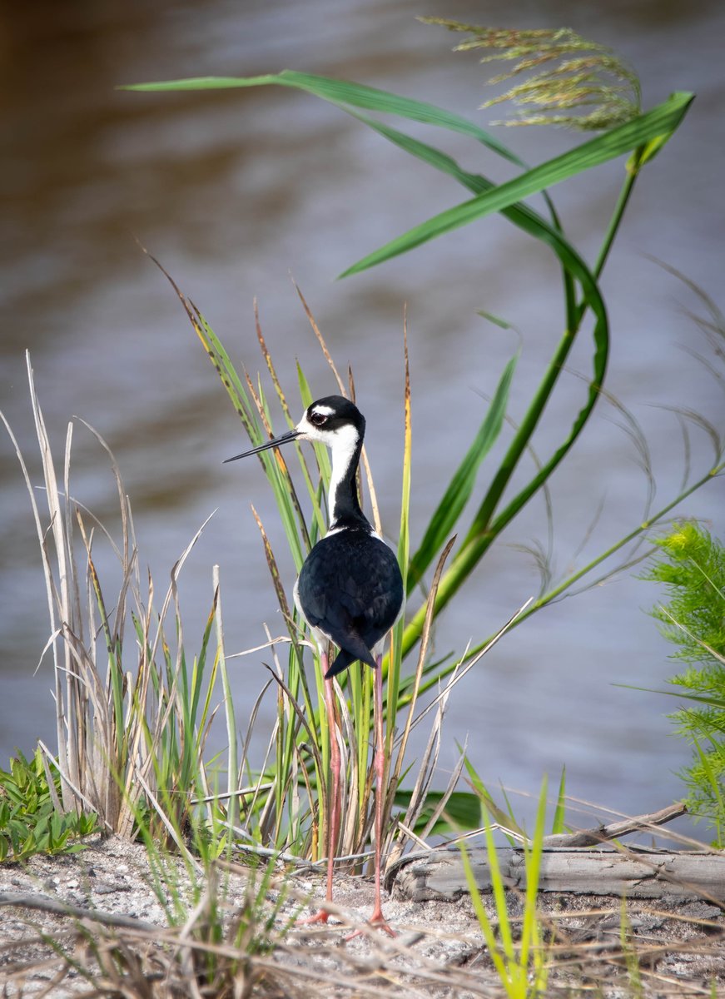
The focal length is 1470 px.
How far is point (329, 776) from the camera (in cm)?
110.7
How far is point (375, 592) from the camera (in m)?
0.996
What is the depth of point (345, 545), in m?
1.024
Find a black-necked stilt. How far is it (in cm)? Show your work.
Pixel: (348, 599)
Edge pixels: (331, 395), (375, 923)
Span in pixels = √((375 - 331)² + (923 - 395)²) = 530 px
Physical span ≈ 36.4 cm
Distance from the camera = focal length × physical span / span in pixels = 1470 × 36.4 / 530 = 101.0 cm
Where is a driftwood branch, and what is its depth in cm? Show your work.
Pixel: (616, 828)
Edge pixels: (544, 845), (686, 810)
Span in pixels = √((686 - 544)² + (845 - 810)²) = 146 px
Physical span ≈ 9.8 cm
Distance from the camera = focal length × physical span / span in pixels = 1470 × 9.8 / 146 = 98.7 cm
